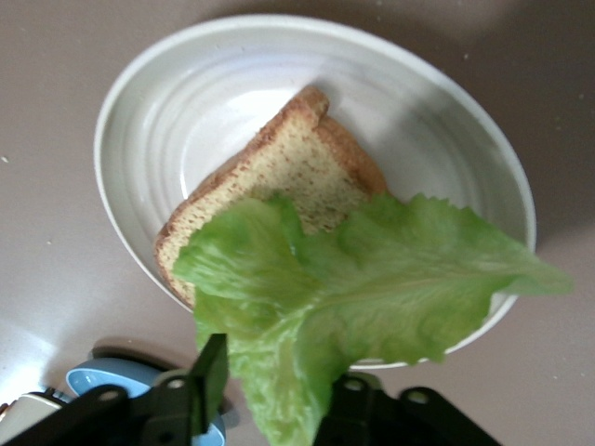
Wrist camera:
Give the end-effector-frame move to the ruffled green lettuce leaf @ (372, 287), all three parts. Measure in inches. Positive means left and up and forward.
-1.4, 1.6, -1.2
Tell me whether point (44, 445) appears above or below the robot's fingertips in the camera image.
below
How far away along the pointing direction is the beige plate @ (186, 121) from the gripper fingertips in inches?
0.4
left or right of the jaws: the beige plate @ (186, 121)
left
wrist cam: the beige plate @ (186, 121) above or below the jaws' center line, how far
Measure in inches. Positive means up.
4.2
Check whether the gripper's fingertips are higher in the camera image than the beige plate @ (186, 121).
no
